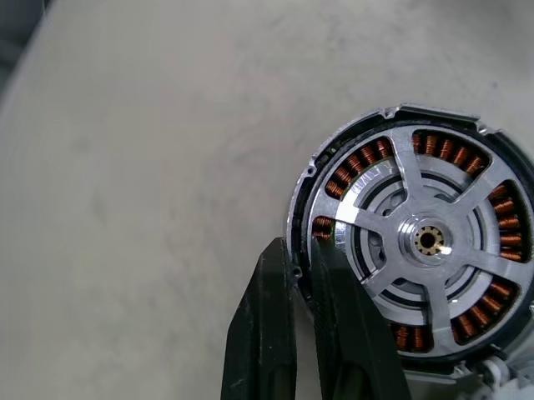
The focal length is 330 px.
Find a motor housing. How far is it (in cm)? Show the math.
Location: (417, 242)
Edges: (410, 104), (410, 369)
Span in pixels = 369 - 104 = 265 px
True span ≈ 8.1 cm
Distance from the camera = focal length * true span / span in pixels = 330 * 8.1 / 265 = 10.1 cm
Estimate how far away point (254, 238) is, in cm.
11.4
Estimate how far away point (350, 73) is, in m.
0.132
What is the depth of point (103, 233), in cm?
10.9
